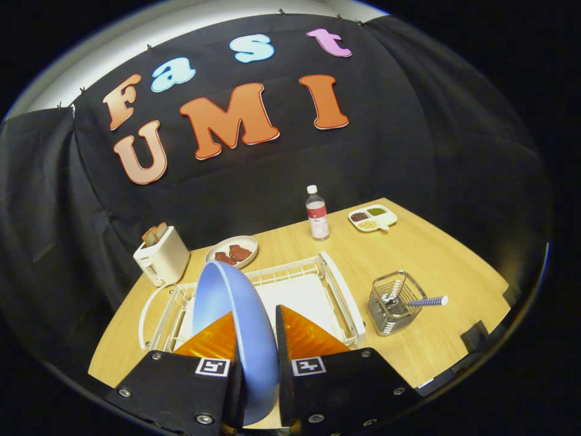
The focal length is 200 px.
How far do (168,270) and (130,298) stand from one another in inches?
8.55

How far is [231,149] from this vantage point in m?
0.71

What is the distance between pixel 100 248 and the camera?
64.2cm

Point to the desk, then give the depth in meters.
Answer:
(412,254), 0.452 meters

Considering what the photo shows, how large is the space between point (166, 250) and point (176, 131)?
0.55 m

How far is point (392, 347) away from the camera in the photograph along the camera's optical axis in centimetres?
23.8

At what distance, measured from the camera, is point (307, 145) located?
0.74 metres

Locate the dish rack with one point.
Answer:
(336,284)

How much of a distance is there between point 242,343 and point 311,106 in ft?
2.73

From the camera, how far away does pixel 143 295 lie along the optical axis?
48.8cm

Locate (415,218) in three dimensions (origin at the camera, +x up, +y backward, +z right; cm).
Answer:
(0.2, -59.9, 44.4)

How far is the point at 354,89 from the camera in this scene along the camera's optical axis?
639mm

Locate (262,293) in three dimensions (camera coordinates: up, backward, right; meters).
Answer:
(-0.213, -0.448, -0.064)

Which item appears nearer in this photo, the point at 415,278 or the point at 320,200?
the point at 415,278

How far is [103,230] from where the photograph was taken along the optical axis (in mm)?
686

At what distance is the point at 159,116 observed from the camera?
1.947 feet

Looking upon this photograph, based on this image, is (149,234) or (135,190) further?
(135,190)

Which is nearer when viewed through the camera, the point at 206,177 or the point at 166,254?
the point at 166,254

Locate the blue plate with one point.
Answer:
(236, 315)

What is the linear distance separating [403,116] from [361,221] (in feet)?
2.01
